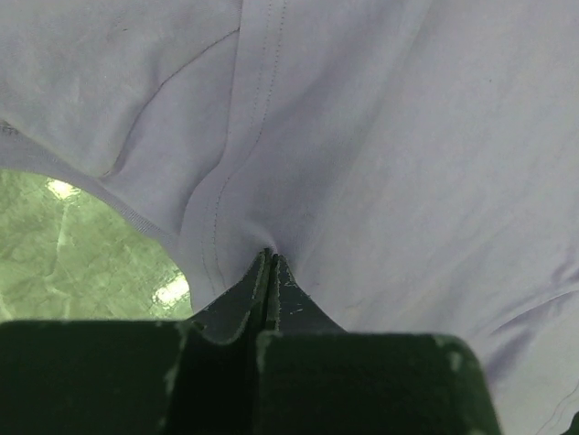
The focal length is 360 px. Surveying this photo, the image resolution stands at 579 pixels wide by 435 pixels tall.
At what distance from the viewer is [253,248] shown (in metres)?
0.19

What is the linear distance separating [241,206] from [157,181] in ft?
0.14

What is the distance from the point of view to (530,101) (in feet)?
0.71

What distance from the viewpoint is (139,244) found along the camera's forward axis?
0.19 meters

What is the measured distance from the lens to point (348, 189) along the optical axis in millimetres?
202

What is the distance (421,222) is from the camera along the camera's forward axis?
22.1cm

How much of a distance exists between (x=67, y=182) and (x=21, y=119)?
0.03 meters

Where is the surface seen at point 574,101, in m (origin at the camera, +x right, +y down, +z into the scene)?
(0.178, -0.073, 0.222)

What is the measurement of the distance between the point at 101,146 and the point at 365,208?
14.1 centimetres

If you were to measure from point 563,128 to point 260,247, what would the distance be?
0.677 ft

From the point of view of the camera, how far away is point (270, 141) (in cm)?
18.2

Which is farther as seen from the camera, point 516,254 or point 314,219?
point 516,254

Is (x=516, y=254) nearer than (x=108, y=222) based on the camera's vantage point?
No

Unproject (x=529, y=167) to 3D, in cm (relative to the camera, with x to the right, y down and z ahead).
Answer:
(15.4, -3.2, 22.8)

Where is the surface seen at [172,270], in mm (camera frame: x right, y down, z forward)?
(-64, 29, 196)

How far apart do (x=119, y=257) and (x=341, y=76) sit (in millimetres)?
148

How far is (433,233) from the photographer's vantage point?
22.5 centimetres

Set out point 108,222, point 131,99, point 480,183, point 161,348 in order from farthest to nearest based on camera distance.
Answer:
1. point 480,183
2. point 108,222
3. point 131,99
4. point 161,348

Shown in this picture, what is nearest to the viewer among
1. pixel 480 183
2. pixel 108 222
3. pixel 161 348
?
pixel 161 348

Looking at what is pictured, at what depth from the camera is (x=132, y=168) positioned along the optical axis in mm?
168

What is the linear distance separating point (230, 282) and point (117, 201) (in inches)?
2.80

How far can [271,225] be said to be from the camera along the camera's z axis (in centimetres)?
19.2

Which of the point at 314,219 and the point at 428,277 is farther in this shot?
the point at 428,277
